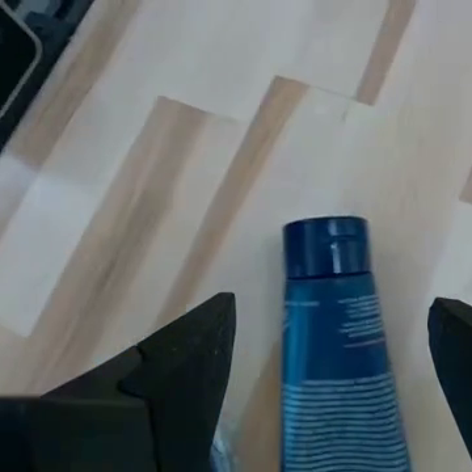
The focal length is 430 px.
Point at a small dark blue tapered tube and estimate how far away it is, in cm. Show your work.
Location: (333, 328)
Endpoints: (283, 344), (386, 344)
Apparent span = 386 - 283 = 103 px
True span ~ 3.1 cm
Distance = focal length * true span / apparent span = 430 * 3.1 / 103 = 12.9 cm
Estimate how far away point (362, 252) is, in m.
0.134
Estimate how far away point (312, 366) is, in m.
0.126
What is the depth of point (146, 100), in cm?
18.1
